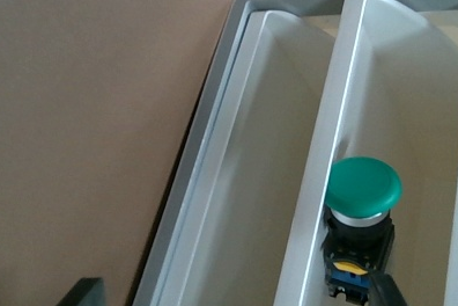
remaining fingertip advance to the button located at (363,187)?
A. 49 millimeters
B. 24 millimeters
A.

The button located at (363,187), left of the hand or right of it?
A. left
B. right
B.

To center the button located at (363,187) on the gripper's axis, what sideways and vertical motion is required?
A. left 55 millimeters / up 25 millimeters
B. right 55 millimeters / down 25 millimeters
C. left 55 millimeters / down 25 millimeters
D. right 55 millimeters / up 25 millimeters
D.

